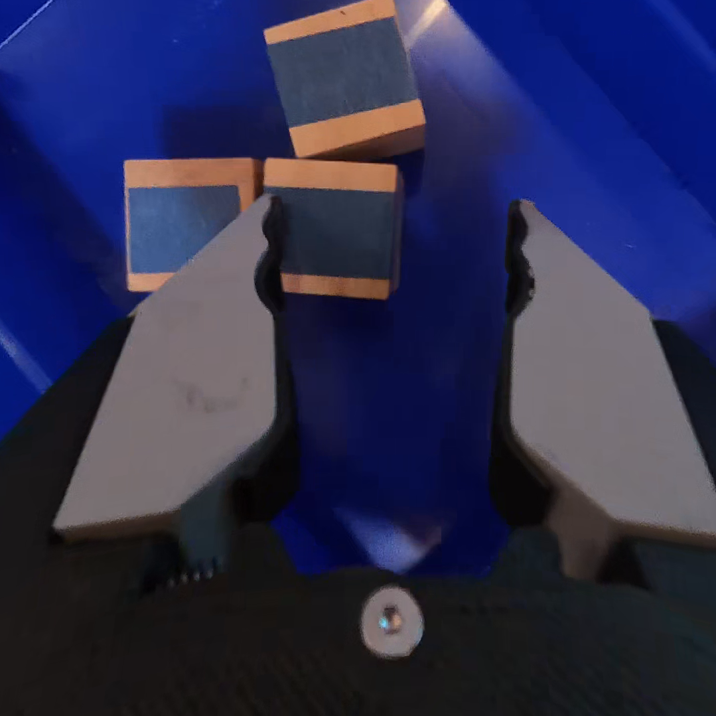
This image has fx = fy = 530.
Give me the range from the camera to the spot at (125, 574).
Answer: 2.5 inches
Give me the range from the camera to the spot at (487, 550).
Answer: 8.3 inches
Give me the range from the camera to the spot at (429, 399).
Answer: 7.9 inches
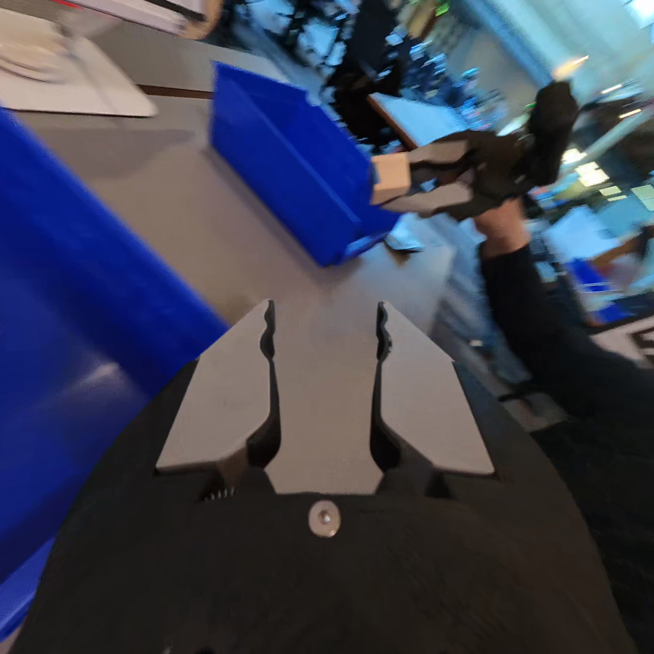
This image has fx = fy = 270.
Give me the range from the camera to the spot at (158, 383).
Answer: 9.0 inches
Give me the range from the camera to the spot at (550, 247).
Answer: 105.5 inches
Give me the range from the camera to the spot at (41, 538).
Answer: 6.2 inches
